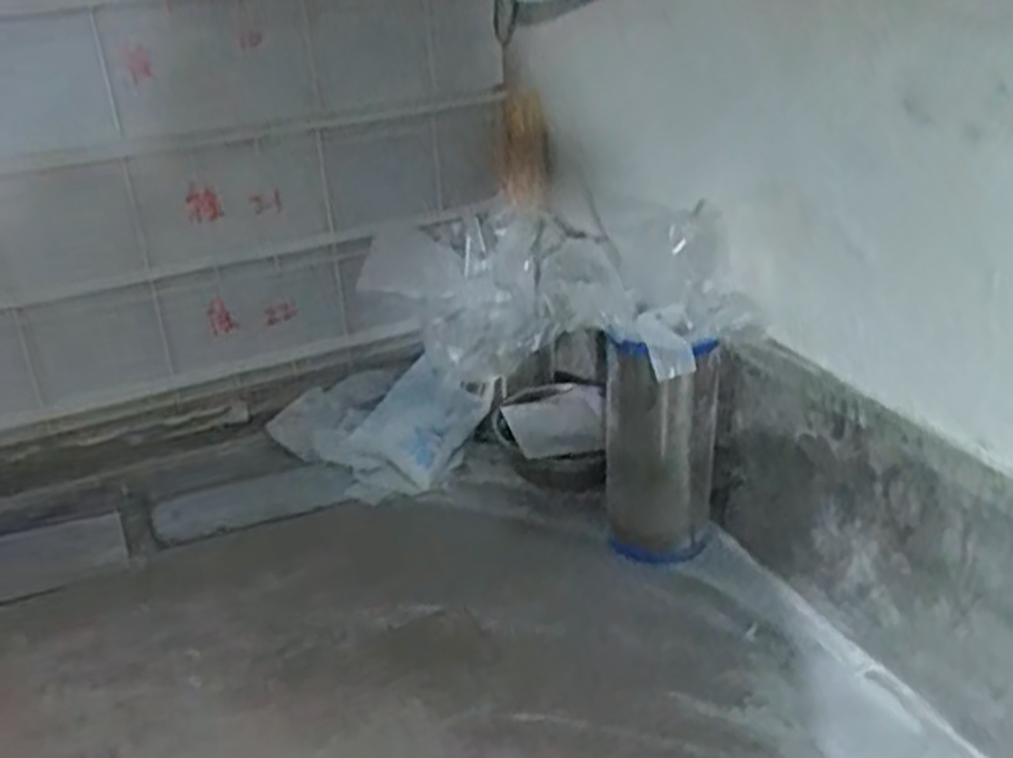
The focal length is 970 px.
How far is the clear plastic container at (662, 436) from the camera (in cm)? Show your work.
Edges: (643, 344), (636, 559)
True span ≈ 18.0 cm
Apparent span = √((643 − 636)² + (559 − 344)²) = 215 px
Distance from the camera = focal length × true span / apparent span = 970 × 18.0 / 215 = 81.2 cm
